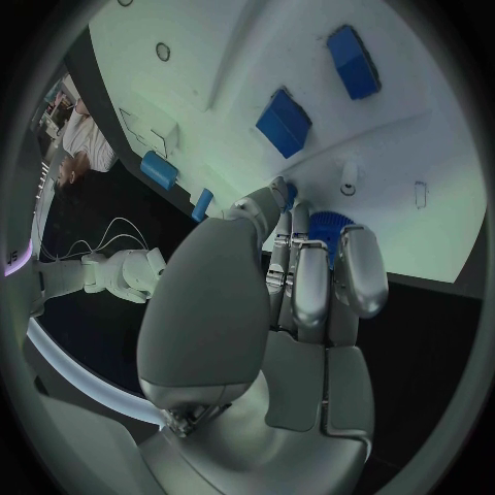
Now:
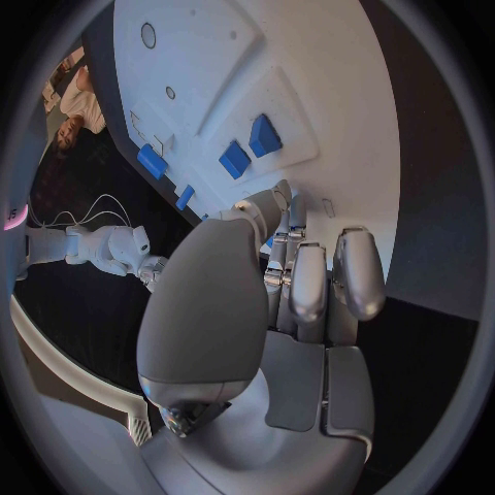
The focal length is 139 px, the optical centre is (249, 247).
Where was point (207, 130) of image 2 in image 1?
[226, 94]
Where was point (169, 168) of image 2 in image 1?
[179, 173]
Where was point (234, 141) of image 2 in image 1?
[279, 93]
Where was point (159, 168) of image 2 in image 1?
[167, 176]
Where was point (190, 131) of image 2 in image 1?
[198, 104]
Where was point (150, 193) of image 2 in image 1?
[165, 208]
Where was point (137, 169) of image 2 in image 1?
[149, 185]
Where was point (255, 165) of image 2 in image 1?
[315, 133]
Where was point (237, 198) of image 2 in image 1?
hidden
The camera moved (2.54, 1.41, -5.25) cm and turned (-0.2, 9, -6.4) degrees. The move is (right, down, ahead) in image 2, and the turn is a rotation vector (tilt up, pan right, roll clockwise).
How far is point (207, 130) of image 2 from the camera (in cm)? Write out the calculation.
In image 1: (226, 94)
Lens distortion: too large to triangulate
Depth ≈ 11.8 cm
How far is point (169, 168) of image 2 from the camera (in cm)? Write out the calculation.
In image 1: (179, 173)
Lens distortion: too large to triangulate
Depth ≈ 24.7 cm
